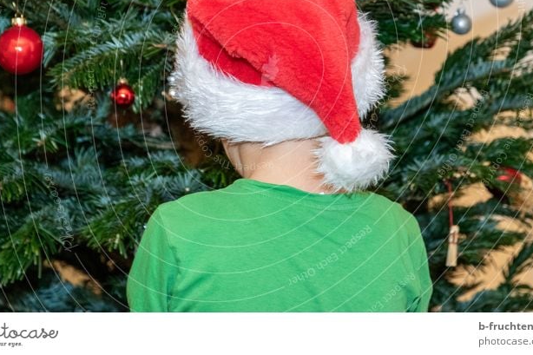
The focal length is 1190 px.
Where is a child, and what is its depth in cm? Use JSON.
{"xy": [283, 154], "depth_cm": 147.3}
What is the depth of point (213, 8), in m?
1.438
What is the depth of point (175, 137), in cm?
169.5
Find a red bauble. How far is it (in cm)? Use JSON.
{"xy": [19, 49], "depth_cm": 154.0}
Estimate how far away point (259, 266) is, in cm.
145.6
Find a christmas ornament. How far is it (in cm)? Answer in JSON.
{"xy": [451, 230], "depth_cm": 167.1}
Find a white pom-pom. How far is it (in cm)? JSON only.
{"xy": [354, 161], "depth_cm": 142.6}
